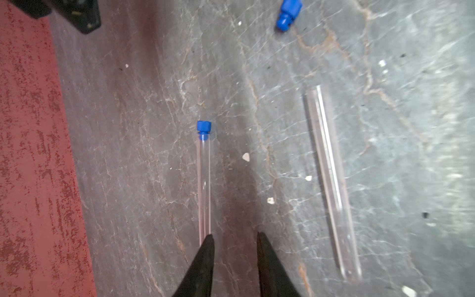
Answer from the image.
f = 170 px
<question>Starting your eye at the test tube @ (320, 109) in the image and moving it to the blue stopper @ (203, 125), does your gaze move left or right?</question>
<answer>left</answer>
<question>If the arm must approach the test tube from the side without crossing over the blue stopper in the image, should it come from the left or right?</question>
<answer>right</answer>
